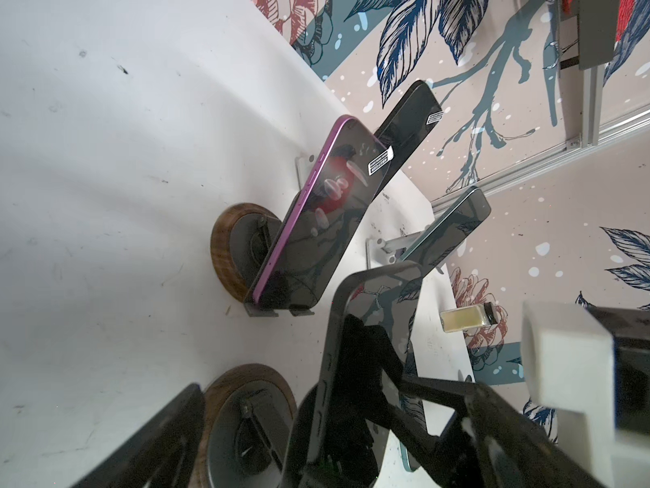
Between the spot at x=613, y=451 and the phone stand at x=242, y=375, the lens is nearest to the spot at x=613, y=451.
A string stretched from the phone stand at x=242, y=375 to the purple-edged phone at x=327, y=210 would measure 13.1 centimeters.
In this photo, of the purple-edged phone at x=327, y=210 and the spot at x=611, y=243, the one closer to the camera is the purple-edged phone at x=327, y=210.
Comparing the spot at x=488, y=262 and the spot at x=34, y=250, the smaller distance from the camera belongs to the spot at x=34, y=250.
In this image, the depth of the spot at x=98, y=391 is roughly 15.1 centimeters.
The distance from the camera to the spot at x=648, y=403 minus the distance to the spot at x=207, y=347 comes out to -12.1 centimeters.
